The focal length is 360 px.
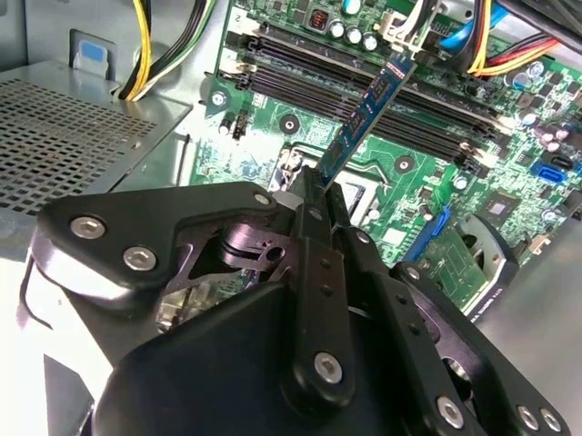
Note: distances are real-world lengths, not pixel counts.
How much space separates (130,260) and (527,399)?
9.7 cm

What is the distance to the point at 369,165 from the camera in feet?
0.740

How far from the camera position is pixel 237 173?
236 mm

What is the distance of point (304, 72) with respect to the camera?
0.198 metres

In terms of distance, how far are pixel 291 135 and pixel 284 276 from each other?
13.6cm

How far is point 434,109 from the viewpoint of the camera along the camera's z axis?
7.96 inches

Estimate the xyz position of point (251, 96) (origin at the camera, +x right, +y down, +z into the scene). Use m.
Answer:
(-0.022, -0.069, 0.209)

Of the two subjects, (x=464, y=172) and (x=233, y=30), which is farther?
(x=464, y=172)

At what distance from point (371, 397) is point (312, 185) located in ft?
0.304

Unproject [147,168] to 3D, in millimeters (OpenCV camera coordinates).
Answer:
(-66, -22, 166)

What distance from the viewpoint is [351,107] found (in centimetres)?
20.3

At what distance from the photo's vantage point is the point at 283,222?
0.402 feet

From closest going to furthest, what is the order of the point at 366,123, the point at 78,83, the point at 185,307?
the point at 366,123, the point at 78,83, the point at 185,307

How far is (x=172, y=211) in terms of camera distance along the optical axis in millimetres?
90

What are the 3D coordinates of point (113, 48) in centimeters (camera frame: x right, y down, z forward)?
(-10.3, -9.7, 20.8)

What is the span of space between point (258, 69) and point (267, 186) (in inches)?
2.93

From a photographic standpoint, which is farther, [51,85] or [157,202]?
[51,85]

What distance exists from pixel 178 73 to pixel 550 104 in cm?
21.4

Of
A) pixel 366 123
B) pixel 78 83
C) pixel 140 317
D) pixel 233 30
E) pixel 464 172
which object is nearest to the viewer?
pixel 140 317

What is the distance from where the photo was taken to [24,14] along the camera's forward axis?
0.200 metres

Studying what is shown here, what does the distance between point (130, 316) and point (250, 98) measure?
0.164 metres

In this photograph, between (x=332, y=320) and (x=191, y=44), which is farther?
(x=191, y=44)

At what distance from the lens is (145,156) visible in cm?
15.8
